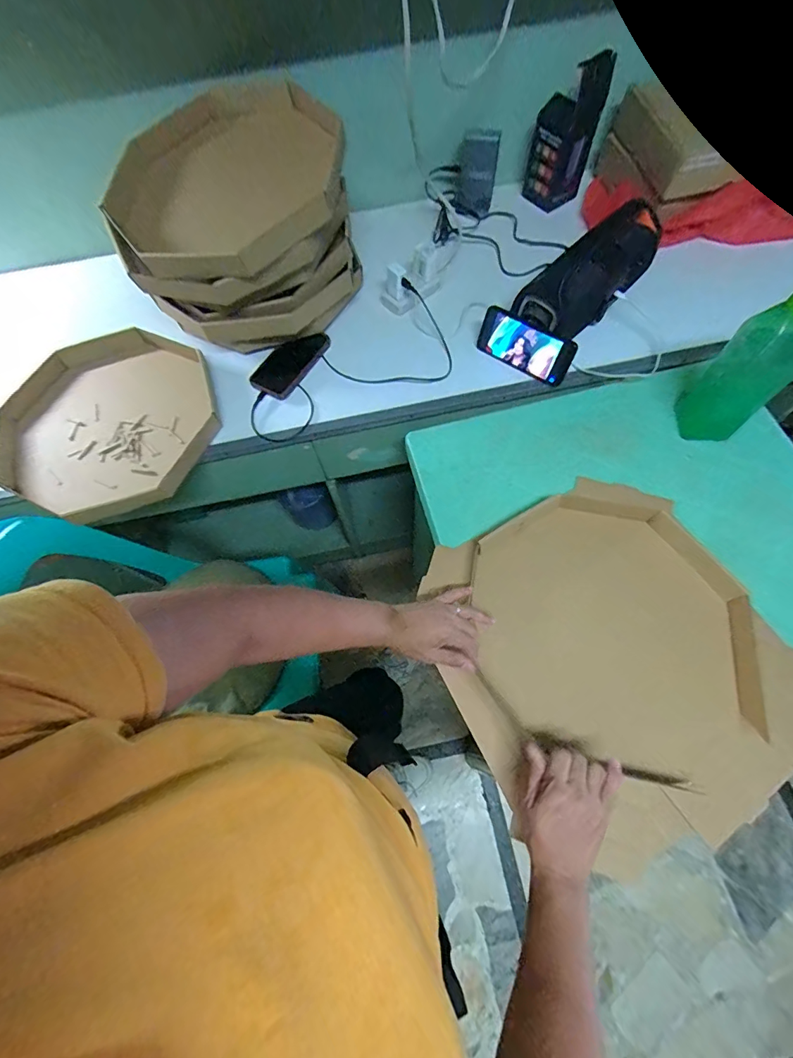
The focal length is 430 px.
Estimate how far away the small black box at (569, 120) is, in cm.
82.4
